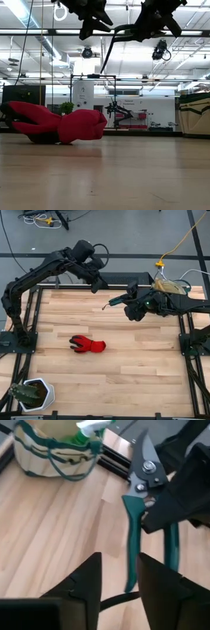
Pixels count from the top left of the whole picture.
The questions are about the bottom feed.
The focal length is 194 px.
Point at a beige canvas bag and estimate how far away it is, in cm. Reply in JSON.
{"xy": [56, 453], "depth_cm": 39.5}
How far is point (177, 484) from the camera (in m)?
0.168
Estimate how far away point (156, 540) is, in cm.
58.1
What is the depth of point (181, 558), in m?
0.593
